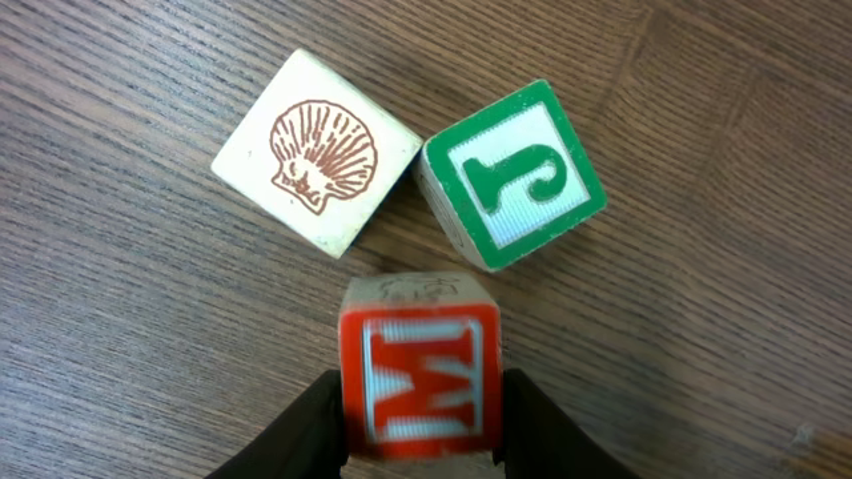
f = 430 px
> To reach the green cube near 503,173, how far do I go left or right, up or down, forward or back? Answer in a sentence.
Move 16 millimeters right, 46 millimeters up and 13 millimeters forward.
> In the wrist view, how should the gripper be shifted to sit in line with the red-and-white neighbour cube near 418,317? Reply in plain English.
Needs 1 millimeter left and 25 millimeters up to point at the red-and-white neighbour cube near 418,317.
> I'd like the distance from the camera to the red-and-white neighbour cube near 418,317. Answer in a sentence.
That's 79 millimeters.
